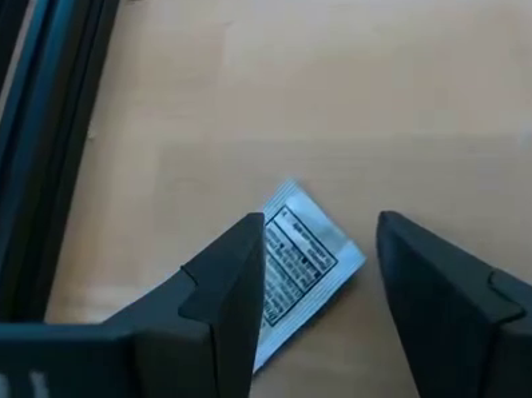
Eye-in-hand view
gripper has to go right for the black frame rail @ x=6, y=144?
no
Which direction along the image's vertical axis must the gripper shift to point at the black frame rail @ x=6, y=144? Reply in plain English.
Up, toward the black frame rail @ x=6, y=144.
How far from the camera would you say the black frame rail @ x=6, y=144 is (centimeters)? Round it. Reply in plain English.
Its depth is about 14 centimeters.
